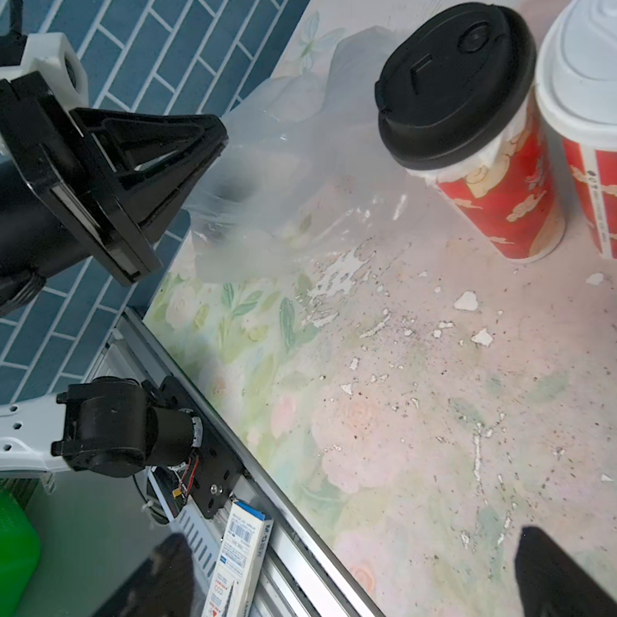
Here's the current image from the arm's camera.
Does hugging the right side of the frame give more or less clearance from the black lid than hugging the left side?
Less.
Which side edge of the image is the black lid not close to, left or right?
Left.
